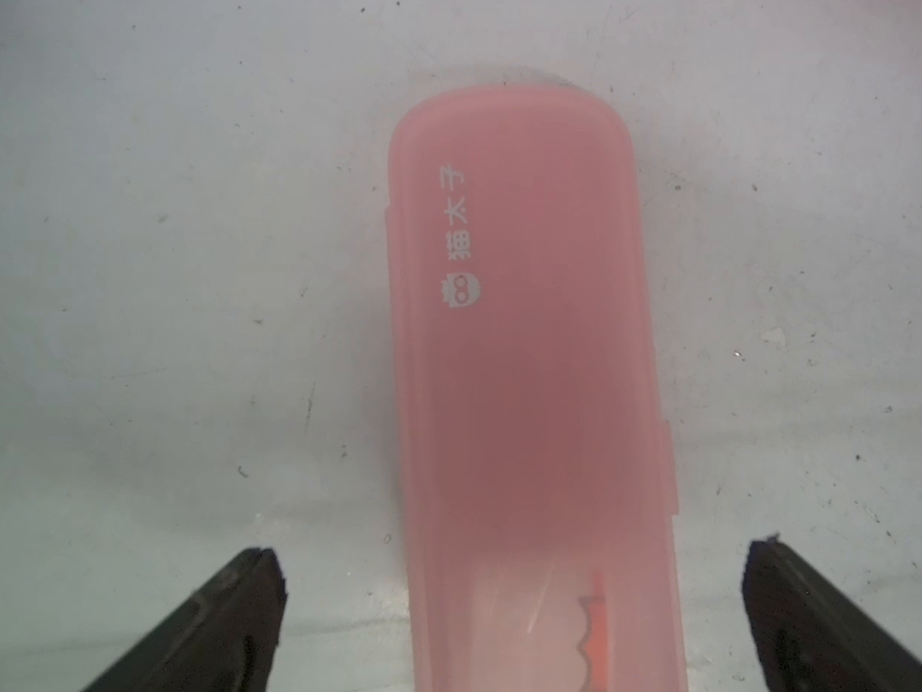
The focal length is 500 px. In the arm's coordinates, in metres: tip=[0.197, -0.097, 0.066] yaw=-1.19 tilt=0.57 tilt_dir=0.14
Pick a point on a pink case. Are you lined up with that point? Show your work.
Pink case: pixel (535, 436)
Spot straight below the gripper: (471, 485)
Gap right in the picture ≈ 0.018 m
Gap up in the picture ≈ 0.013 m
Picture right, in the arm's axes = (cos(yaw), sin(yaw)) = (cos(-1.19), sin(-1.19)) = (0.372, -0.928)
Picture up, in the arm's axes = (-sin(yaw), cos(yaw)) = (0.928, 0.372)
Move = gap right × picture right + gap up × picture up = 0.018 × (0.372, -0.928) + 0.013 × (0.928, 0.372) = (0.019, -0.012) m
Goal = tip + move = (0.197, -0.097) + (0.019, -0.012) = (0.216, -0.109) m
Length of the move = √(0.019² + (-0.012)²) = 0.022 m
Lined up (within 0.02 m)? 0.022 ≥ 0.02, so no
